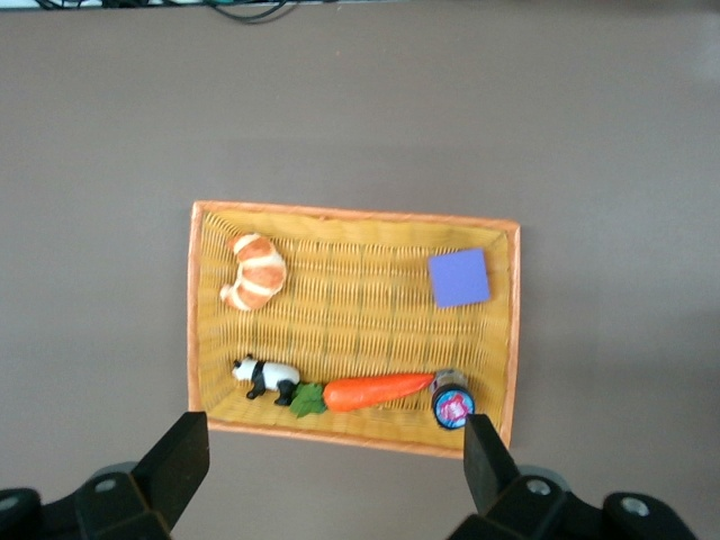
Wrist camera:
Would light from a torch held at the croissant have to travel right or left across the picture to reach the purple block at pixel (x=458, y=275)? right
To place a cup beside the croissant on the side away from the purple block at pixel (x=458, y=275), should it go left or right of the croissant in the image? left
